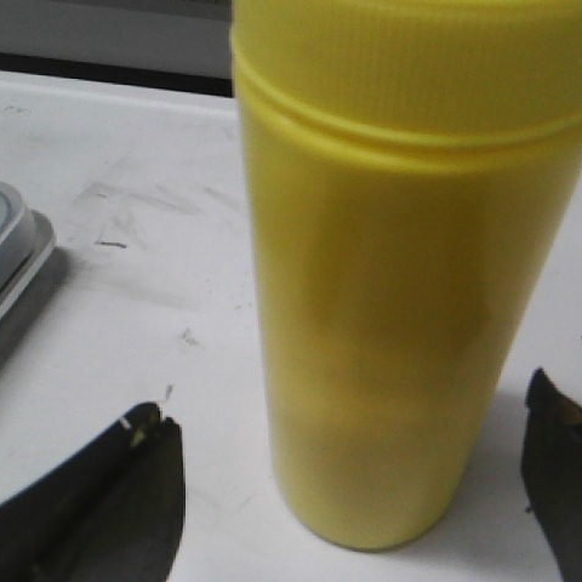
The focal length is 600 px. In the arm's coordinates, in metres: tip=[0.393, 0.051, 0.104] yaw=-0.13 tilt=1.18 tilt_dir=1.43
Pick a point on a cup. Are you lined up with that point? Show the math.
Cup: pixel (420, 132)
Going straight down, the gripper lands: below the image
Offset right in the image ≈ 0.008 m
Offset up in the image ≈ 0.011 m
Image right, in the arm's axes = (cos(yaw), sin(yaw)) = (cos(-0.13), sin(-0.13)) = (0.992, -0.130)
Image up, in the arm's axes = (-sin(yaw), cos(yaw)) = (0.130, 0.992)
Move = offset right · image right + offset up · image up = 0.008 · (0.992, -0.130) + 0.011 · (0.130, 0.992) = (0.009, 0.010) m
Goal = tip + move = (0.393, 0.051) + (0.009, 0.010) = (0.402, 0.061) m
Length of the move = √(0.009² + 0.010²) = 0.013 m
Lined up (within 0.02 m)? 0.013 < 0.02, so yes
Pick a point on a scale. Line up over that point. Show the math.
Scale: pixel (3, 239)
Going straight down, the gripper lands: below the image
Offset right in the image ≈ -0.125 m
Offset up in the image ≈ 0.108 m
Image right, in the arm's axes = (cos(yaw), sin(yaw)) = (cos(-0.13), sin(-0.13)) = (0.992, -0.130)
Image up, in the arm's axes = (-sin(yaw), cos(yaw)) = (0.130, 0.992)
Move = offset right · image right + offset up · image up = -0.125 · (0.992, -0.130) + 0.108 · (0.130, 0.992) = (-0.110, 0.123) m
Goal = tip + move = (0.393, 0.051) + (-0.110, 0.123) = (0.283, 0.174) m
Length of the move = √((-0.110)² + 0.123²) = 0.165 m
Already lined up (within 0.02 m)? 0.165 ≥ 0.02, so no
